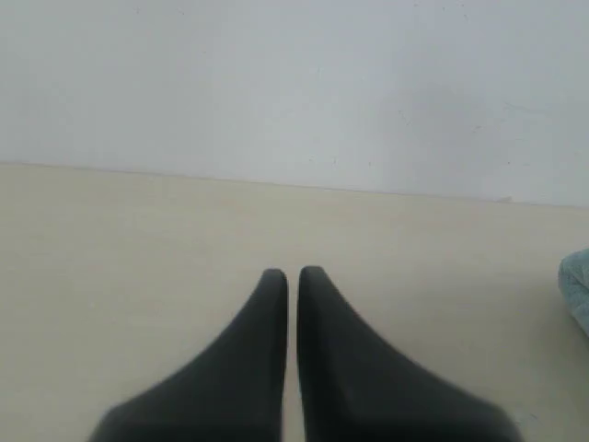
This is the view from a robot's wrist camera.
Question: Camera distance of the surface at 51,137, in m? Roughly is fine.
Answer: Depth: 0.67 meters.

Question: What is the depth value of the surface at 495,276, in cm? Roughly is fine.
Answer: Estimated at 49 centimeters.

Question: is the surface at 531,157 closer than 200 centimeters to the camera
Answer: yes

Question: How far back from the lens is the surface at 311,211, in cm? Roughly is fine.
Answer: Close to 62 centimeters.

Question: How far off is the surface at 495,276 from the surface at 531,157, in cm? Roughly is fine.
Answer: 30 centimeters or so.

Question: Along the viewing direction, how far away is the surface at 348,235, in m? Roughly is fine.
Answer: It's 0.56 meters away.

